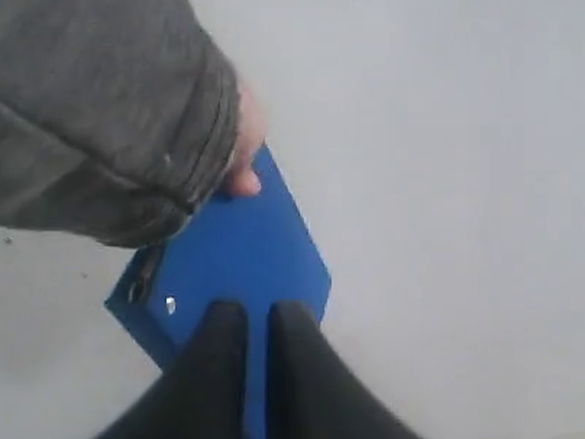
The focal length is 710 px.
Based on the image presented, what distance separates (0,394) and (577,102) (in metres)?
0.627

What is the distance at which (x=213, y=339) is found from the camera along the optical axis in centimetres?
9.9

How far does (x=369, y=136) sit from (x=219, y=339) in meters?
0.581

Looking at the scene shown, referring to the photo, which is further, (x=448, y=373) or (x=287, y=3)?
(x=448, y=373)

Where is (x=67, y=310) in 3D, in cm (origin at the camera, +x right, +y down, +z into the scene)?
(-19.2, 7.7, 60.6)

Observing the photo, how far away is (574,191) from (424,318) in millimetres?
222

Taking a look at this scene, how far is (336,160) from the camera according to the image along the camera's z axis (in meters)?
0.657

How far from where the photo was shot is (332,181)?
66.4cm

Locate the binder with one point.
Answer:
(242, 255)

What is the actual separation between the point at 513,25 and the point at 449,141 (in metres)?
0.125

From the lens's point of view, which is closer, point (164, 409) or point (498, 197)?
point (164, 409)

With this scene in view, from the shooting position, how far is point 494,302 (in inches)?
31.79

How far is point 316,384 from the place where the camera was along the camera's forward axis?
0.085m

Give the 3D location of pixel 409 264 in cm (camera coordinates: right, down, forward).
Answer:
(11.9, 4.6, 73.7)

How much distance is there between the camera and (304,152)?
25.15 inches

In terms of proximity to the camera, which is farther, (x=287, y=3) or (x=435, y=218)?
(x=435, y=218)

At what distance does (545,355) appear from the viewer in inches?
34.21

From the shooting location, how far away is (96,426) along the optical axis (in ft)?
2.116
